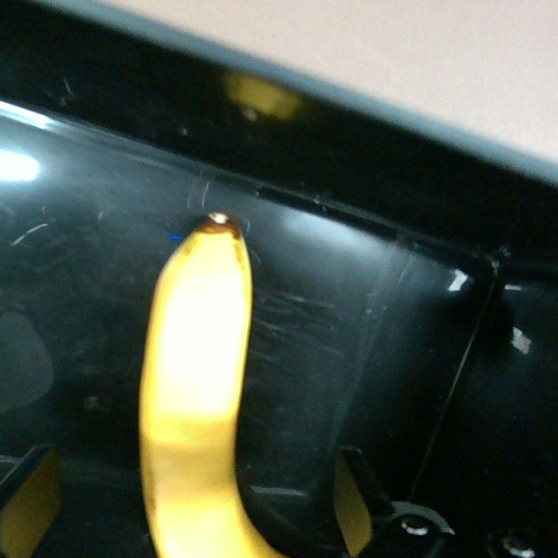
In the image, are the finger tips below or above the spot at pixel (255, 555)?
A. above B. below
A.
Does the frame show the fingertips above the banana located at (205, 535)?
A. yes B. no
A.
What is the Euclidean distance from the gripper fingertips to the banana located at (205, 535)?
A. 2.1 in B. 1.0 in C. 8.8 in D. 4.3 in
B.
